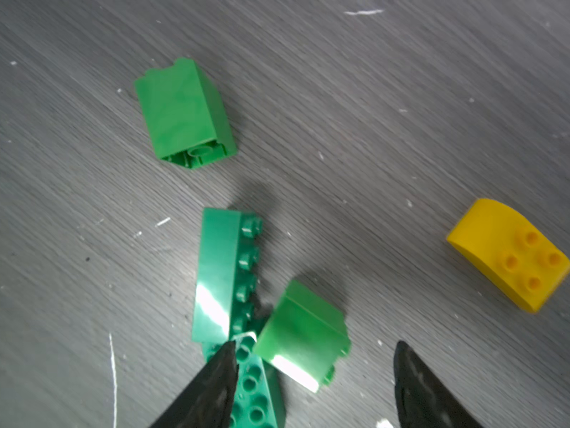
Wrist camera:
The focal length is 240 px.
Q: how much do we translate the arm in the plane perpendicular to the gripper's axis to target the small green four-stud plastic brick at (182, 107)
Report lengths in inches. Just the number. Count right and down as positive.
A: -2.7, -3.1
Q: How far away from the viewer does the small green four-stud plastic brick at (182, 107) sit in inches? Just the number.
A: 4.6
